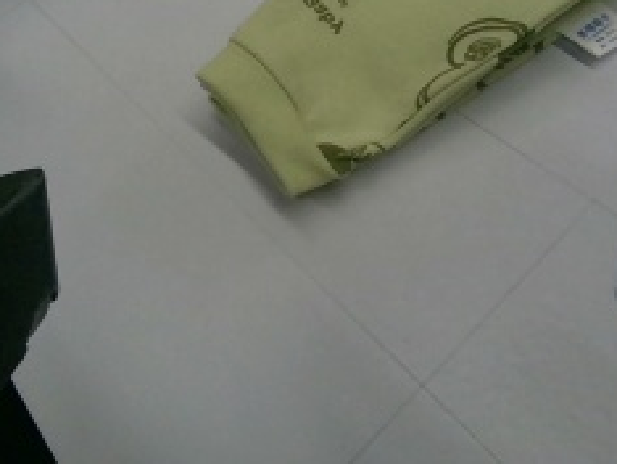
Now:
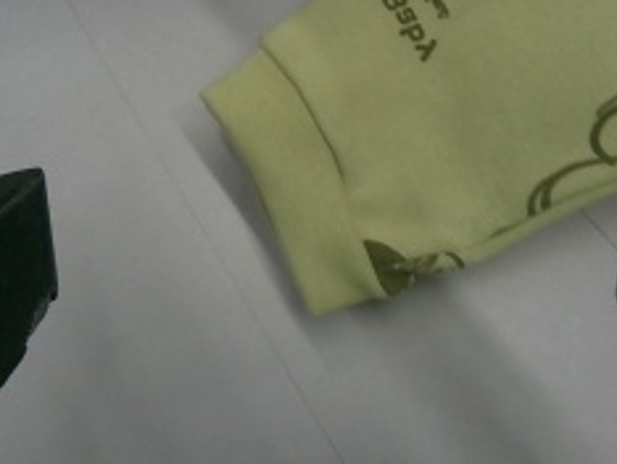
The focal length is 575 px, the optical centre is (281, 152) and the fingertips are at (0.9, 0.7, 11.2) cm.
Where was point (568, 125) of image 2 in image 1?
[432, 53]
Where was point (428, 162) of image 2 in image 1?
[350, 92]
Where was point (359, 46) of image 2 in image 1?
[294, 30]
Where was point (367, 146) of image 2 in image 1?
[309, 88]
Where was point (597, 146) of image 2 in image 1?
[451, 61]
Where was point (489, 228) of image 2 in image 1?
[395, 124]
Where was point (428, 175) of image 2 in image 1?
[352, 100]
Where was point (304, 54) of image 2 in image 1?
[259, 39]
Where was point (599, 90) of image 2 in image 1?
[448, 29]
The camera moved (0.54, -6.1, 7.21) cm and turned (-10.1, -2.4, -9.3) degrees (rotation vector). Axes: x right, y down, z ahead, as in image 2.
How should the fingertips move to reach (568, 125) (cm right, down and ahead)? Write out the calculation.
Same point in image 1: (432, 53)
Lens distortion: small
Corrected for the turn = (432, 53) rotated by (10.1, 2.4, 9.3) degrees = (489, -27)
Parallax in y = -27 - 125 = -152 px
Pixels from centre = -27 - 152 = -179 px
Depth = (focal length * move down - pixels from centre * move ahead) / parallax = (575 * (-6.1) - (-179) * 7.21) / (-152) = (-3507.5 - (-1290.59)) / (-152) = -2216.91 / (-152) = 14.6 cm
Right of the camera = (x - centre x) * depth / focal length = (568 - 281) * 14.6 / 575 = 7.3 cm
Down from the camera = (y - centre y) * depth / focal length = (125 - 152) * 14.6 / 575 = -0.7 cm
Offset = (right, down, depth) - fingertips = (7.3, -0.7, 14.6) - (0.9, 0.7, 11.2) = (6.4, -1.4, 3.4) cm
Would the fingertips close on that exact spot? no
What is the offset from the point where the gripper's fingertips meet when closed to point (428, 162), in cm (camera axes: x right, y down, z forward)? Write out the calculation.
Same point in image 1: (350, 92)
Lens distortion: small
Corrected for the turn = (350, 92) rotated by (10.1, 2.4, 9.3) degrees = (395, 1)
Parallax in y = 1 - 162 = -161 px
Pixels from centre = 1 - 152 = -151 px
Depth = (focal length * move down - pixels from centre * move ahead) / parallax = (575 * (-6.1) - (-151) * 7.21) / (-161) = (-3507.5 - (-1088.71)) / (-161) = -2418.79 / (-161) = 15.0 cm
Right of the camera = (x - centre x) * depth / focal length = (428 - 281) * 15.0 / 575 = 3.8 cm
Down from the camera = (y - centre y) * depth / focal length = (162 - 152) * 15.0 / 575 = 0.3 cm
Offset = (right, down, depth) - fingertips = (3.8, 0.3, 15.0) - (0.9, 0.7, 11.2) = (2.9, -0.4, 3.8) cm
Would the fingertips close on that exact spot? no
